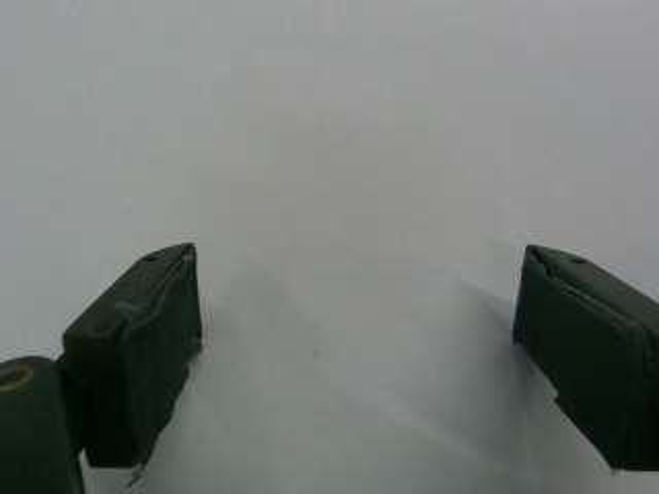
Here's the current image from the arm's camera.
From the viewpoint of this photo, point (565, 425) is 10.7 centimeters away.
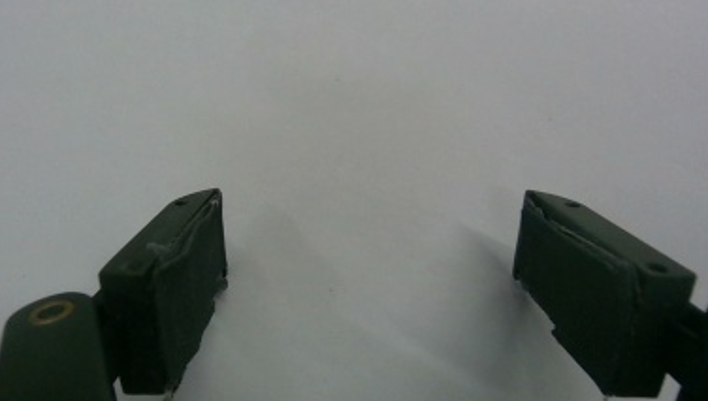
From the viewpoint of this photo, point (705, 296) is 12.1 centimeters away.
